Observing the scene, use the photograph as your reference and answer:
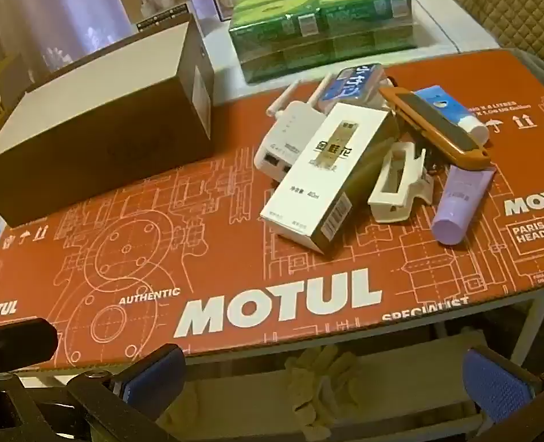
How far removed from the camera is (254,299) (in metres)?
0.359

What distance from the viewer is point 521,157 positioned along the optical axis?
381 mm

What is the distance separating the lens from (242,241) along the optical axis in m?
0.413

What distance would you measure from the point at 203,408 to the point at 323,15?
2.224 feet

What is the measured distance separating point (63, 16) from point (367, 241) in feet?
6.292

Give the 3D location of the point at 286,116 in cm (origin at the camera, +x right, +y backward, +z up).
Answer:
(1.4, -43.8, 10.9)

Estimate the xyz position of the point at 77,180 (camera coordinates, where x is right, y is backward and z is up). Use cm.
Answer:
(-26.1, -53.1, 5.6)

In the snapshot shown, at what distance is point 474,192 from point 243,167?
26.0 centimetres

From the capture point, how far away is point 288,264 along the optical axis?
375 millimetres

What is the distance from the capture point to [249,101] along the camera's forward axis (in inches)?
23.71

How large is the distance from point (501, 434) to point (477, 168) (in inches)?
14.10

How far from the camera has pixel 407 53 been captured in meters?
0.582

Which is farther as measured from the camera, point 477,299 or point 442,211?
point 442,211

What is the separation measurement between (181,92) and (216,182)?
0.112 metres

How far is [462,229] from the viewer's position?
31.5cm

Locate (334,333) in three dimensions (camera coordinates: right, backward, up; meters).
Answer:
(0.047, -0.318, -0.086)

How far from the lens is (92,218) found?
1.704ft

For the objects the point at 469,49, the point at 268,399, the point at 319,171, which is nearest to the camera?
the point at 319,171

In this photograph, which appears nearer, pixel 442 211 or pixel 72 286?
pixel 442 211

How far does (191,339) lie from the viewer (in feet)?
1.145

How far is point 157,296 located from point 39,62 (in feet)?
6.344

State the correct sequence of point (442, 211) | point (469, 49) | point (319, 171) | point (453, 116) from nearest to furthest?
point (442, 211) → point (319, 171) → point (453, 116) → point (469, 49)
